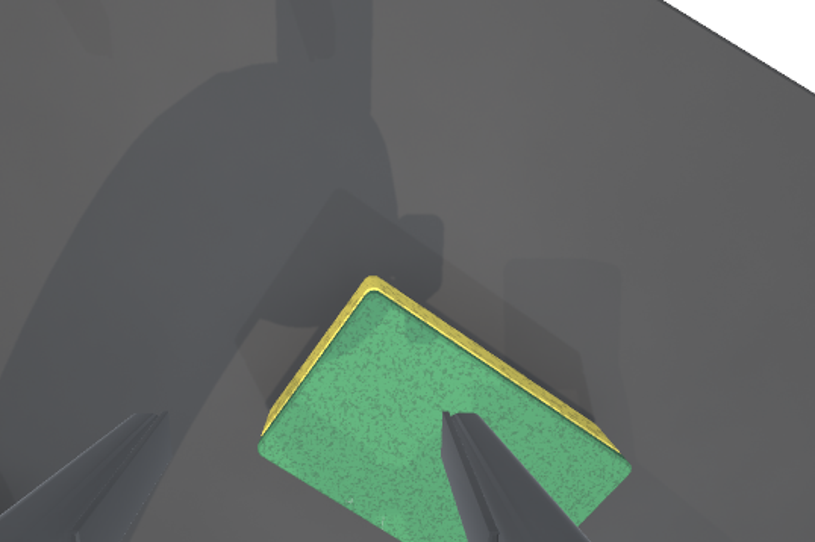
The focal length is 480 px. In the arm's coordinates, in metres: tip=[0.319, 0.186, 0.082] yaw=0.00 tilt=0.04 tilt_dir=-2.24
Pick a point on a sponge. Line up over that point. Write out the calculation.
Sponge: at (393, 421)
Going straight down, the gripper lands at: (328, 318)
Gap right in the picture ≈ 0.023 m
Gap up in the picture ≈ -0.027 m
Picture right, in the arm's axes = (cos(yaw), sin(yaw)) = (cos(0.00), sin(0.00)) = (1.000, 0.000)
Picture up, in the arm's axes = (-sin(yaw), cos(yaw)) = (0.000, 1.000)
Move = gap right × picture right + gap up × picture up = 0.023 × (1.000, 0.000) + (-0.027) × (0.000, 1.000) = (0.023, -0.027) m
Goal = tip + move = (0.319, 0.186) + (0.023, -0.027) = (0.342, 0.159) m
Length of the move = √(0.023² + (-0.027)²) = 0.035 m
Lined up before moving (within 0.02 m)? 0.035 ≥ 0.02, so no
